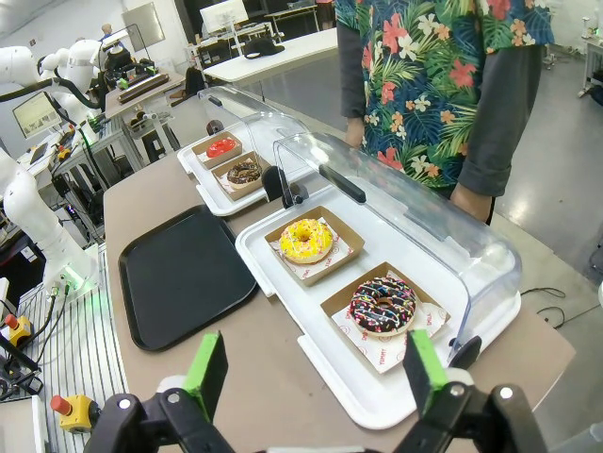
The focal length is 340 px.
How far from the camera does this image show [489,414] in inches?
3.44

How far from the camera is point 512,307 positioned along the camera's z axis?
38.3 cm

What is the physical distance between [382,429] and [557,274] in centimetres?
133.1

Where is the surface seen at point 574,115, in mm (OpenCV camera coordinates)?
(2225, -974, 1962)

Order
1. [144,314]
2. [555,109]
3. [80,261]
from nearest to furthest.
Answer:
[144,314]
[80,261]
[555,109]

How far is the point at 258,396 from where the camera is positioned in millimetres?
452

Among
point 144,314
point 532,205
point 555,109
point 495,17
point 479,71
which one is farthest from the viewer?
point 555,109

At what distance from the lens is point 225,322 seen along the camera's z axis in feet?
1.82

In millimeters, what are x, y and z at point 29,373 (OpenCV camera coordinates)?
(-609, 310, 571)

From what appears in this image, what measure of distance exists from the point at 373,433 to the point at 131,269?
23.37 inches

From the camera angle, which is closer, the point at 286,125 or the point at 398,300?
the point at 398,300

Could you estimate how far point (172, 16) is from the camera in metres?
4.51

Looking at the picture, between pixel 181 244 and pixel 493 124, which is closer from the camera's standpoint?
pixel 493 124

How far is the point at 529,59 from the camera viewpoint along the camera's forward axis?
35.6 centimetres

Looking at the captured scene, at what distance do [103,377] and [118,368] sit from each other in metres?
0.04

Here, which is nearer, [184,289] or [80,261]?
[184,289]

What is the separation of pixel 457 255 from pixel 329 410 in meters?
0.25

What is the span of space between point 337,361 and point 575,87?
360.8 centimetres

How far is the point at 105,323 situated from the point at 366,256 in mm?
581

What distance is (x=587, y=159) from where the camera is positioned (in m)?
1.59

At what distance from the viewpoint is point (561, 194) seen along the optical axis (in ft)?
4.94

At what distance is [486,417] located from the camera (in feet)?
0.29

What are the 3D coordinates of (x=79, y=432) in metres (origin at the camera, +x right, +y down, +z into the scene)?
(-0.418, 0.377, 0.493)
